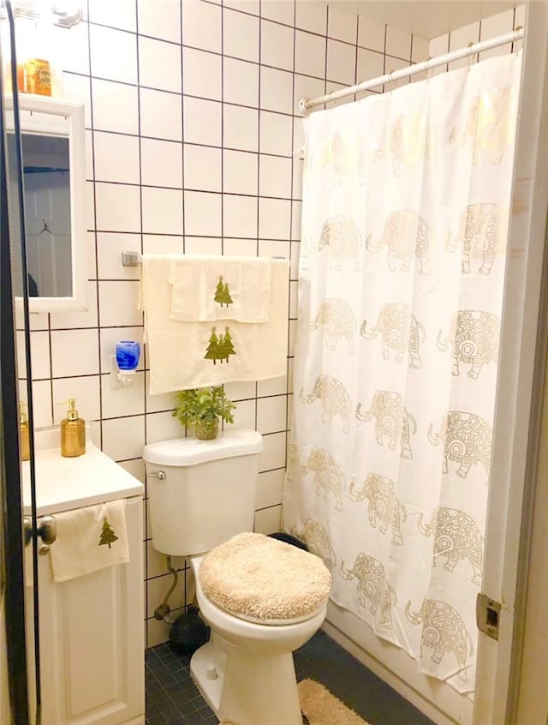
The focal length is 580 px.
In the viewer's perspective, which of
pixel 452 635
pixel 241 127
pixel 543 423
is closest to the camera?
pixel 543 423

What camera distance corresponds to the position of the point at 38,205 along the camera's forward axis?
168 cm

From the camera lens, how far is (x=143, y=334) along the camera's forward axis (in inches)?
77.9

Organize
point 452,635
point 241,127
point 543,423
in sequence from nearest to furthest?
point 543,423 < point 452,635 < point 241,127

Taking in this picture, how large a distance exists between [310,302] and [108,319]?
76cm

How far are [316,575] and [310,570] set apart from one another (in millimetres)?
28

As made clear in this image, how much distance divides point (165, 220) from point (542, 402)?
5.20 feet

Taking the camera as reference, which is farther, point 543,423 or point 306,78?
point 306,78

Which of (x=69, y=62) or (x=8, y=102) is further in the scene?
(x=69, y=62)

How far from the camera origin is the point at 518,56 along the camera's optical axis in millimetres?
1467

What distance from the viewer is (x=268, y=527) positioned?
2424mm

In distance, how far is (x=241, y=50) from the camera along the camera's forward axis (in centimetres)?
204

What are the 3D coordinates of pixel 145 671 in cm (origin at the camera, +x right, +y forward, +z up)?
(-44, 200, -106)

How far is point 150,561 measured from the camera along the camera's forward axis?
6.90 ft

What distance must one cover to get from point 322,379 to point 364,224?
590 millimetres

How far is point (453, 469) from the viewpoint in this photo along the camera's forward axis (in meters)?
1.67

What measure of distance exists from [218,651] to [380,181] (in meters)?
1.67

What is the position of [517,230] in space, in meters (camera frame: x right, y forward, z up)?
(0.27, 0.65, 0.15)

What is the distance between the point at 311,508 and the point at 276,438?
0.31 m

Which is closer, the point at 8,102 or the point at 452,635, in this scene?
the point at 8,102

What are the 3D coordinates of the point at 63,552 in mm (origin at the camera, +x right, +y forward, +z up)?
(-537, 1489, -485)

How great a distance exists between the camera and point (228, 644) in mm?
1726

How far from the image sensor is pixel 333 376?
7.01 feet
